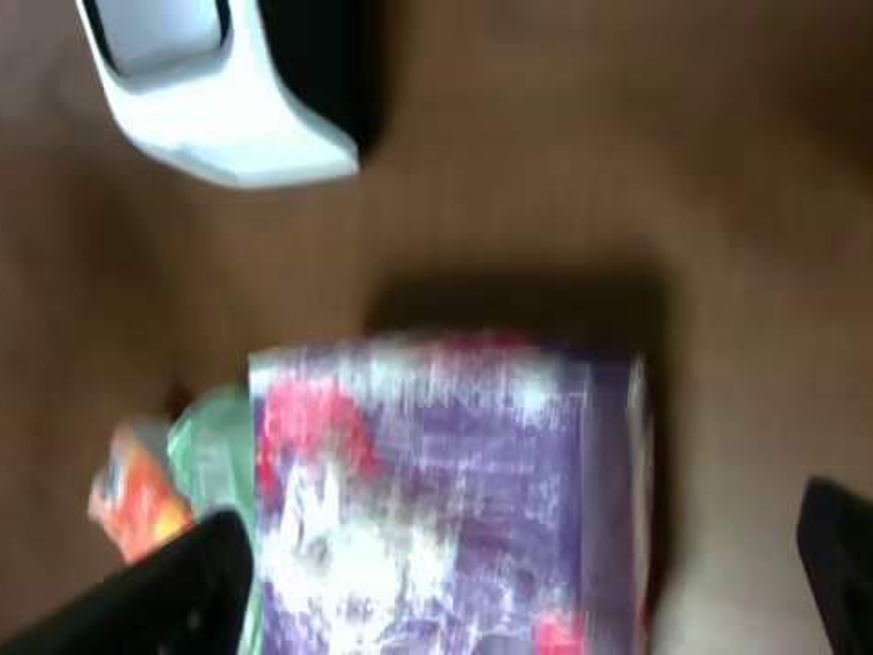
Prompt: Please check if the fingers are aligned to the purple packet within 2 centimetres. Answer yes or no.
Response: No.

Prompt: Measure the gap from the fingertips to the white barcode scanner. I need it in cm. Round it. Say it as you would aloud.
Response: Eighteen centimetres.

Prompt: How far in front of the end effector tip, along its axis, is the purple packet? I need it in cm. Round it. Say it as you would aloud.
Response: Five centimetres.

